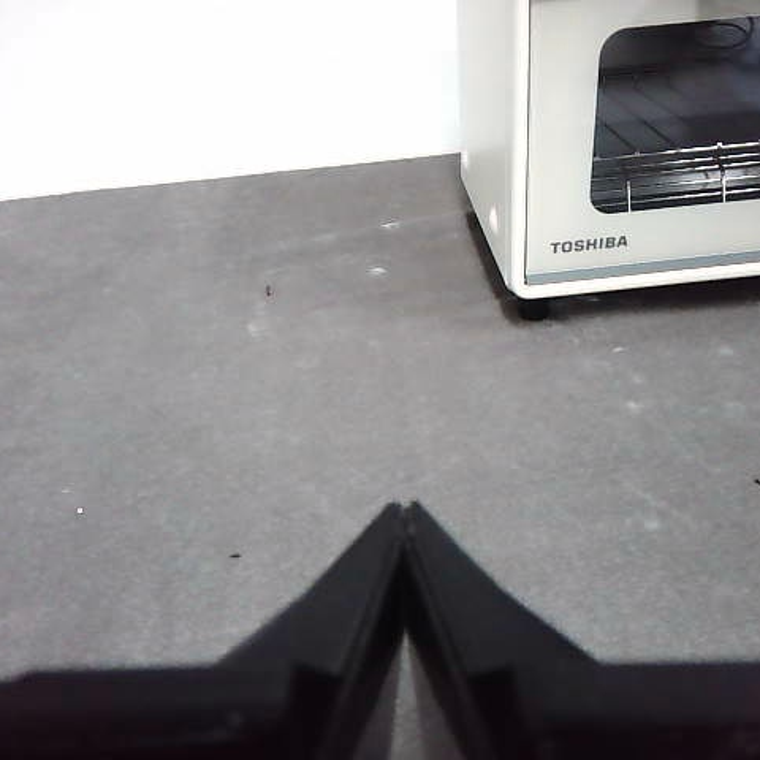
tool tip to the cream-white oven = 315 millimeters
